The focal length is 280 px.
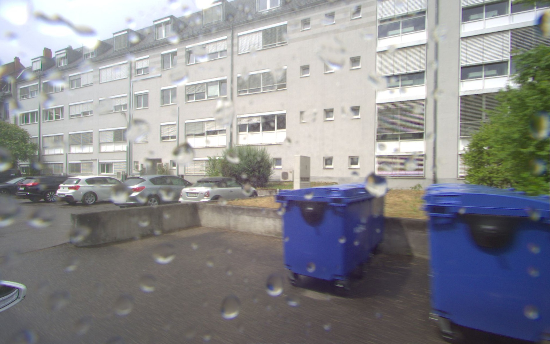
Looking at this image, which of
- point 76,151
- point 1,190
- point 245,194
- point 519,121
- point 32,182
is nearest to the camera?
point 519,121

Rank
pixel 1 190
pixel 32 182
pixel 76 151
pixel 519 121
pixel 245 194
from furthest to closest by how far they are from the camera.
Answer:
pixel 76 151, pixel 1 190, pixel 32 182, pixel 245 194, pixel 519 121

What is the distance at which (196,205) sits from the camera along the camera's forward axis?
807 centimetres

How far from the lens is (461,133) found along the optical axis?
15430 mm

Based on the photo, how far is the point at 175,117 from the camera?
24.5 metres

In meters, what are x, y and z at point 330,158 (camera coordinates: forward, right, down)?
(18.82, 3.66, -1.21)

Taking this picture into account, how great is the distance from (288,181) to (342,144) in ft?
14.0

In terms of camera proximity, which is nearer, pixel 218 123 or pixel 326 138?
pixel 326 138

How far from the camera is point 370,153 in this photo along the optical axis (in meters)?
17.5

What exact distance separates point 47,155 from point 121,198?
29.9 m

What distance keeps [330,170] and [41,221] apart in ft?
48.6

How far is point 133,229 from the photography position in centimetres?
650

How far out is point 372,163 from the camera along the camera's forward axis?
17476 mm

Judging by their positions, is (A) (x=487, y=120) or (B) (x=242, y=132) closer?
(A) (x=487, y=120)

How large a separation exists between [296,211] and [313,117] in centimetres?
1624

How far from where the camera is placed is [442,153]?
15.9 metres

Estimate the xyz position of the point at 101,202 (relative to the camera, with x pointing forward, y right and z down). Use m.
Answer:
(14.16, -8.74, 1.22)

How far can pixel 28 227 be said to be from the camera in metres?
7.55

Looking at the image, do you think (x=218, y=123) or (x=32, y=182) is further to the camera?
(x=218, y=123)

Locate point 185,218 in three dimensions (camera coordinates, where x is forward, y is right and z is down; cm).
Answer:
(773, -248, 107)

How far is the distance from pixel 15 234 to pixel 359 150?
16284mm

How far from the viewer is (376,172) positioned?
56.9 ft

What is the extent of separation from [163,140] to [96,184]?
11.2 metres
